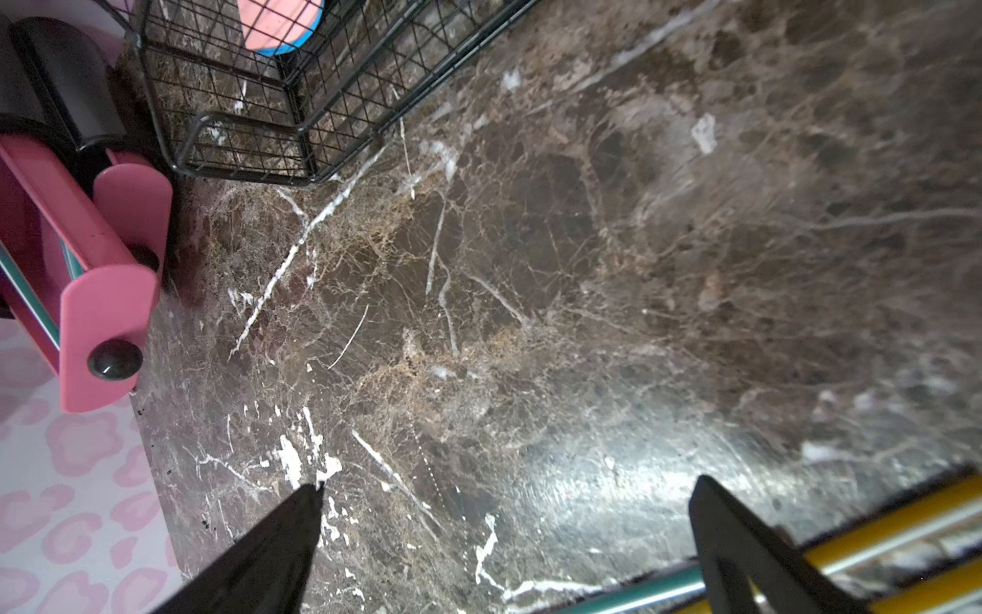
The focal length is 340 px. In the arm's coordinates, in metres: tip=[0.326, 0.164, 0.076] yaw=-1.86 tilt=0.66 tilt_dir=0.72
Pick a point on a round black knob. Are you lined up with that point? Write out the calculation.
Round black knob: pixel (114, 359)
Going straight down, the gripper lands at: (582, 416)
Gap right in the image ≈ -0.367 m
Gap up in the image ≈ -0.015 m, ignoring height (the point only appears above the landing spot because of the viewpoint)
Image right, in the arm's axes = (cos(yaw), sin(yaw)) = (cos(-1.86), sin(-1.86)) = (-0.285, -0.958)
Image up, in the arm's axes = (-sin(yaw), cos(yaw)) = (0.958, -0.285)
Move = gap right × image right + gap up × image up = -0.367 × (-0.285, -0.958) + (-0.015) × (0.958, -0.285) = (0.090, 0.356) m
New position = tip + move = (0.326, 0.164) + (0.090, 0.356) = (0.416, 0.520) m
Length of the move = √(0.090² + 0.356²) = 0.367 m
Lined up (within 0.02 m)? 0.367 ≥ 0.02, so no
